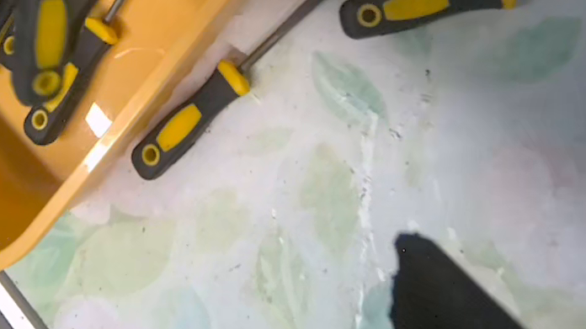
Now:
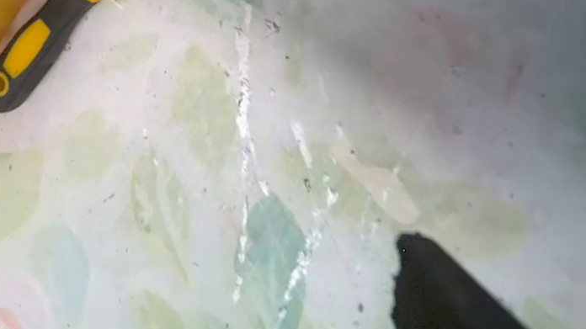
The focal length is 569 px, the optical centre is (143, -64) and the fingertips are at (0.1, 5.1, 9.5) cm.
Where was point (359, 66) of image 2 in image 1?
[470, 178]
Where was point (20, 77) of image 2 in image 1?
[170, 151]
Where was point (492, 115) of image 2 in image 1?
[585, 233]
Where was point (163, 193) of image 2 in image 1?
[287, 268]
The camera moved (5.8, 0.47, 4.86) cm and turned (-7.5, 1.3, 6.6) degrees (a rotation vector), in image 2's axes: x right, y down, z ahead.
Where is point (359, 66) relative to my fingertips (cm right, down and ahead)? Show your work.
Match in image 1: (470, 178)
Lens distortion: small
With the camera's turn undone = (470, 178) rotated by (7.5, -1.3, -6.6) degrees = (460, 56)
Disparity in x = 460 - 359 = 101 px
Pixels from centre = 460 - 143 = 317 px
Depth = (focal length * move right - pixels from centre * move ahead) / disparity = (569 * 5.8 - 317 * 4.86) / 101 = (3300.2 - 1540.62) / 101 = 1759.58 / 101 = 17.4 cm
Right of the camera: about 6.6 cm
Down from the camera: about 3.7 cm
Offset = (right, down, depth) - fingertips = (6.6, 3.7, 17.4) - (0.1, 5.1, 9.5) = (6.5, -1.4, 7.9) cm
Would the fingertips close on that exact spot? no
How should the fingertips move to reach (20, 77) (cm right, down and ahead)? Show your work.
Match in image 1: (170, 151)
Lens distortion: small
With the camera's turn undone = (170, 151) rotated by (7.5, -1.3, -6.6) degrees = (176, 66)
Disparity in x = 176 - 20 = 156 px
Pixels from centre = 176 - 143 = 33 px
Depth = (focal length * move right - pixels from centre * move ahead) / disparity = (569 * 5.8 - 33 * 4.86) / 156 = (3300.2 - 160.38) / 156 = 3139.82 / 156 = 20.1 cm
Right of the camera: about -4.4 cm
Down from the camera: about 4.7 cm
Offset = (right, down, depth) - fingertips = (-4.4, 4.7, 20.1) - (0.1, 5.1, 9.5) = (-4.5, -0.4, 10.6) cm
Would the fingertips close on that exact spot? no
